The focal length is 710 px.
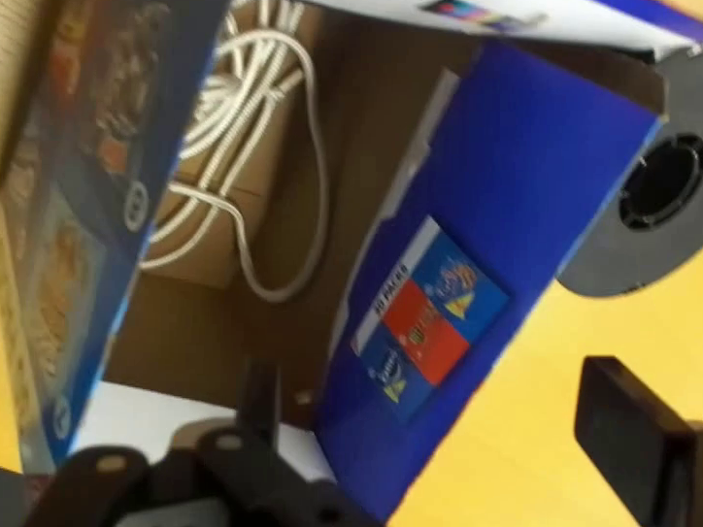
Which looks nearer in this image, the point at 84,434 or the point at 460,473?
the point at 84,434

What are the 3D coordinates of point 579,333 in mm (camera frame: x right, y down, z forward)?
(218, 68, 700)

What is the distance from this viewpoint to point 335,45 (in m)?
0.422

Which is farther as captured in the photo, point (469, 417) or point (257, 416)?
point (469, 417)

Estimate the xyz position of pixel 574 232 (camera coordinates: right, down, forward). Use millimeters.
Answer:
(79, -11, 261)

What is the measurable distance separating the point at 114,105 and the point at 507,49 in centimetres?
15.4

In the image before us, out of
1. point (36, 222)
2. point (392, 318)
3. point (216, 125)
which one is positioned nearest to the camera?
point (36, 222)

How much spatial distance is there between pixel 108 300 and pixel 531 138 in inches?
6.55

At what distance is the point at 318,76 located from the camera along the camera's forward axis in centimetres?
42.8

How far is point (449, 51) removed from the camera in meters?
0.327

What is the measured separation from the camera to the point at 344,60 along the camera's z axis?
0.422 metres

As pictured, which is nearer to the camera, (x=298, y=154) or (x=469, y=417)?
(x=298, y=154)

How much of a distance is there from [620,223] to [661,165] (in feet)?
0.156

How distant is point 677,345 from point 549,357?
176 mm

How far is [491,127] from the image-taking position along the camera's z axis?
292mm

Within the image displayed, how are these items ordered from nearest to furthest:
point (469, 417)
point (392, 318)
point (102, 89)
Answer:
point (102, 89) → point (392, 318) → point (469, 417)

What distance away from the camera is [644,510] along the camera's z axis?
137mm

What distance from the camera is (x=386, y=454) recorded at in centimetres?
32.9

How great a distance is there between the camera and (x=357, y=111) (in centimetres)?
39.4

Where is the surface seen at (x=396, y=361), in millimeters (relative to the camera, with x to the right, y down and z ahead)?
(20, 45, 325)

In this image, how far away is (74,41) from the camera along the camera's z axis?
0.302m

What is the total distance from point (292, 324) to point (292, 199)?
83 millimetres

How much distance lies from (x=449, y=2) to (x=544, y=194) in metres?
0.077
